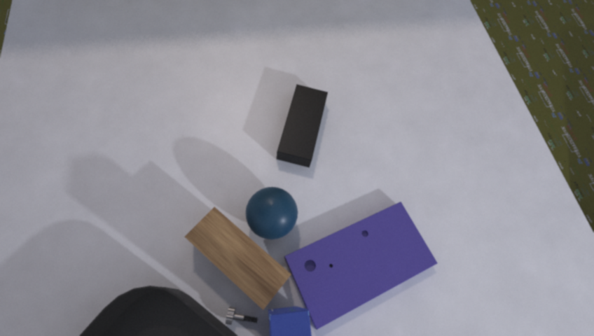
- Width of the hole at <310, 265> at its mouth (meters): 0.015 m
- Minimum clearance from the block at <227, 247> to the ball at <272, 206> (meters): 0.010 m
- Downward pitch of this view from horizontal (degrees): 67 degrees
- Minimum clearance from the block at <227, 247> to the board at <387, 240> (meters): 0.005 m
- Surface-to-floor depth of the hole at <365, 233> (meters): 0.005 m
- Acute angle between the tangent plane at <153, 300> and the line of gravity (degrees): 90 degrees
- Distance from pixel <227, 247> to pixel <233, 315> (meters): 0.081 m
